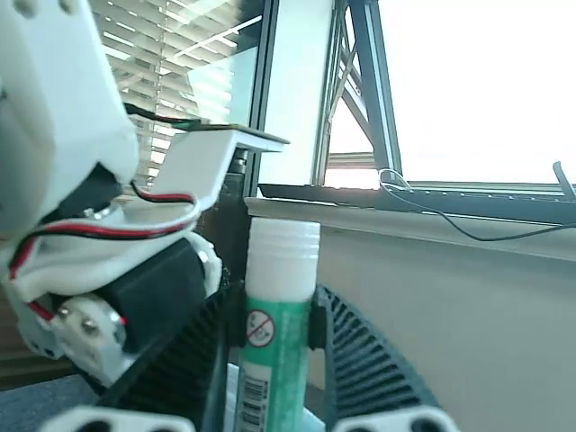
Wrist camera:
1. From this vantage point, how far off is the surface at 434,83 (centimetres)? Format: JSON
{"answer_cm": 88.6}
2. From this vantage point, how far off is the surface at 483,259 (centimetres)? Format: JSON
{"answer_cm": 44.8}
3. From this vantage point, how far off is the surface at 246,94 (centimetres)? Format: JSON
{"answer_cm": 79.9}
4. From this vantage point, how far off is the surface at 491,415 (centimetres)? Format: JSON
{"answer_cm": 43.2}
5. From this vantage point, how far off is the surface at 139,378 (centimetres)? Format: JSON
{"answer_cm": 8.5}
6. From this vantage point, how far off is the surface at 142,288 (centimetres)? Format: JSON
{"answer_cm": 12.1}
